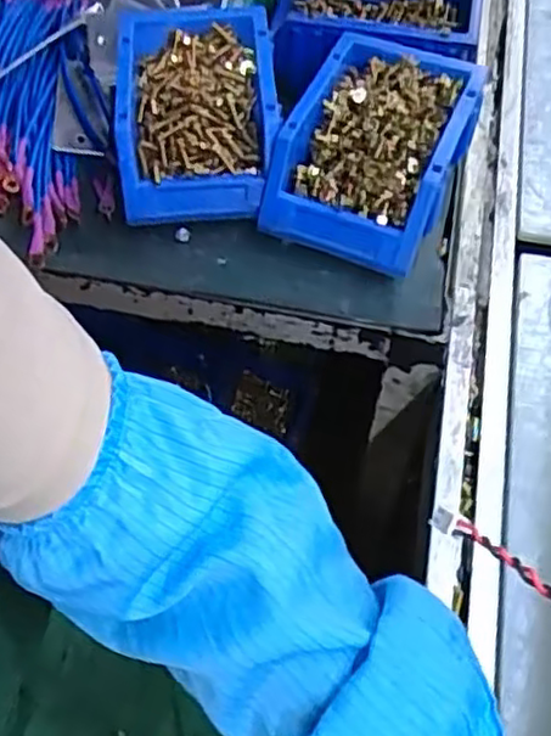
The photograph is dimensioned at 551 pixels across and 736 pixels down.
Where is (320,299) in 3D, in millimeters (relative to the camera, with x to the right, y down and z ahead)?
(30, -45, 527)

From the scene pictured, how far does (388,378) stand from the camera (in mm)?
554

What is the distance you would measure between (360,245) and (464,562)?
0.664 feet

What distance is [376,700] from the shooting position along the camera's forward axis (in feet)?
1.007

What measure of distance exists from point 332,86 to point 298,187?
0.259ft

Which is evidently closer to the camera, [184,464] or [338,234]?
[184,464]

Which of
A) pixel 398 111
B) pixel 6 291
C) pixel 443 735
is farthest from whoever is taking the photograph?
pixel 398 111

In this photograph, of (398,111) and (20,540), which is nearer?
(20,540)

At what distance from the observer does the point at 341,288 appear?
53.3 cm

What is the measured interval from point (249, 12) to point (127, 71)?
0.096 metres

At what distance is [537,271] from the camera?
22.08 inches

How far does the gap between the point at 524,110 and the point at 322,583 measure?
46.1cm

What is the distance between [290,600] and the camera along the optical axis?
0.313 meters

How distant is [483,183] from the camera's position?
0.606 m

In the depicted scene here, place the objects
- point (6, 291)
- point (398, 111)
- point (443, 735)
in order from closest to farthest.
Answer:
point (6, 291), point (443, 735), point (398, 111)

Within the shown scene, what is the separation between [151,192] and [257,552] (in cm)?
29.0

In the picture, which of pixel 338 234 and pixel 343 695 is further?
pixel 338 234

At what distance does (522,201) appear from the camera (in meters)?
0.591

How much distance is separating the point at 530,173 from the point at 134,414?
1.380 ft

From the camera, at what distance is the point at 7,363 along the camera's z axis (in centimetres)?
26.0

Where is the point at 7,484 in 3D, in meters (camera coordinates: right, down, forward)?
(-0.091, 0.039, 0.272)

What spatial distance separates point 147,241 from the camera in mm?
553

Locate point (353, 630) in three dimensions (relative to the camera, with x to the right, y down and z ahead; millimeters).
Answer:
(30, 103, 321)
